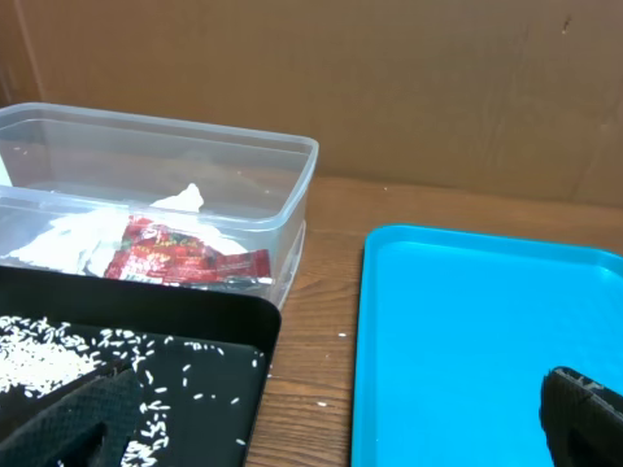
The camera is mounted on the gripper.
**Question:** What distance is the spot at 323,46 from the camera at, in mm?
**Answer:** The distance between the lens and the spot at 323,46 is 525 millimetres.

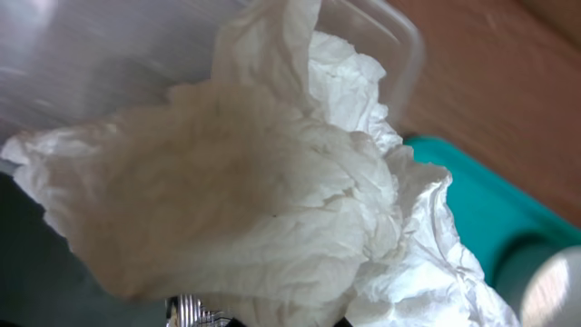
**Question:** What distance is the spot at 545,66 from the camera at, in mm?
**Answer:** The distance between the lens and the spot at 545,66 is 305 millimetres.

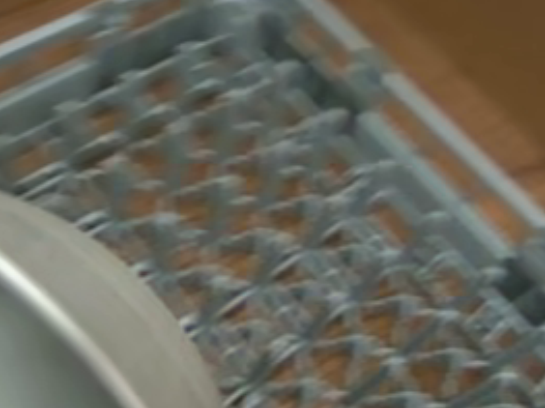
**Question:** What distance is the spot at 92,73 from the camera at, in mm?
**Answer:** The distance between the lens and the spot at 92,73 is 510 millimetres.

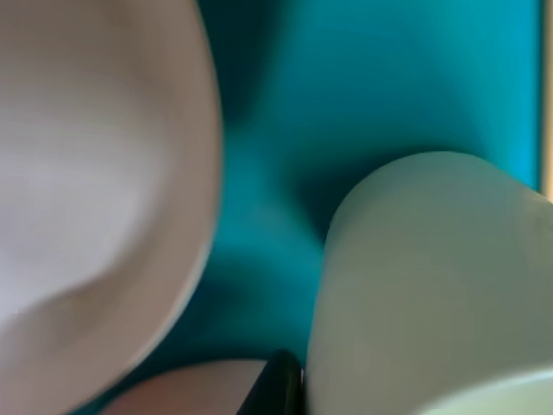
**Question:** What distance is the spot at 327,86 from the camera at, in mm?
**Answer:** The distance between the lens and the spot at 327,86 is 112 millimetres.

